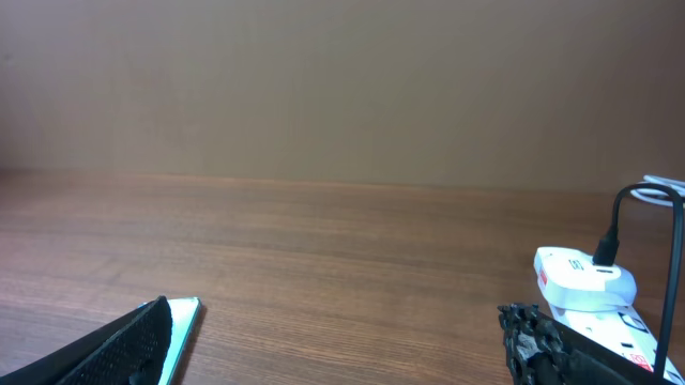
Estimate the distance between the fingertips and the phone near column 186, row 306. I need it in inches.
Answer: 12.4
